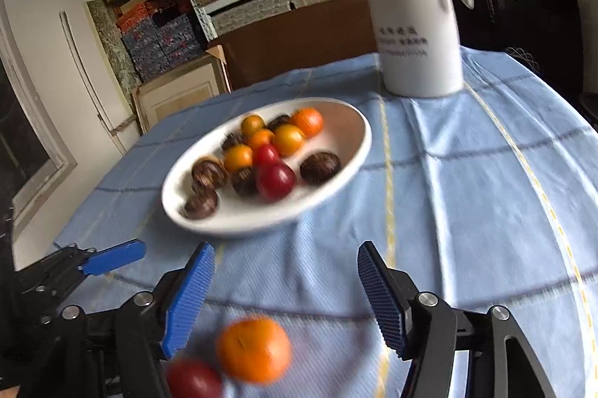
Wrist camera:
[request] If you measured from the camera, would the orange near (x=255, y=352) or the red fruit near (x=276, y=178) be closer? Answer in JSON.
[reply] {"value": "orange"}
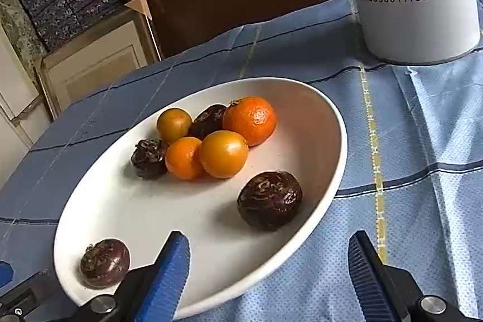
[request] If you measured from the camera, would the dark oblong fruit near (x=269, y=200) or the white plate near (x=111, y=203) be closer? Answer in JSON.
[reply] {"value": "dark oblong fruit"}
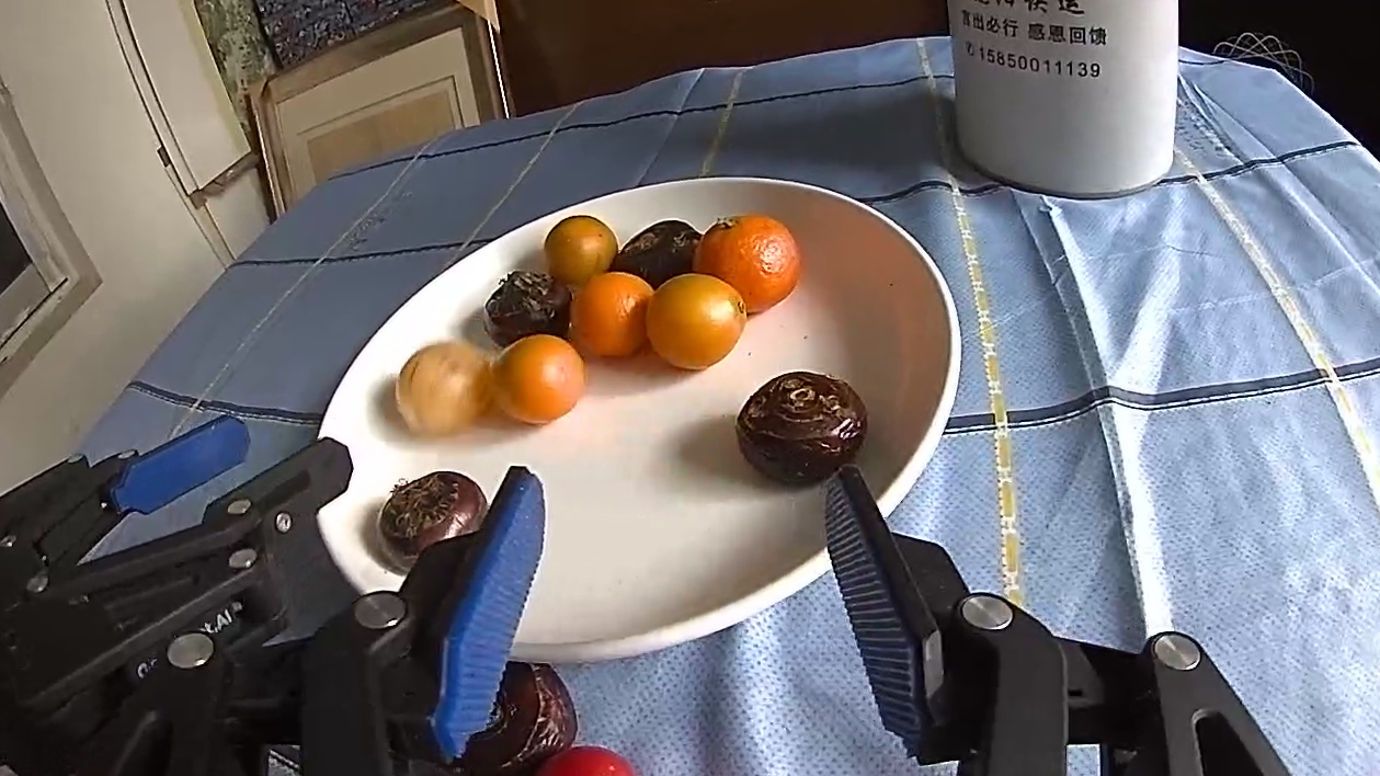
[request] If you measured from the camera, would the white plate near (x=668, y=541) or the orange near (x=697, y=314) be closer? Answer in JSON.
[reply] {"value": "white plate"}
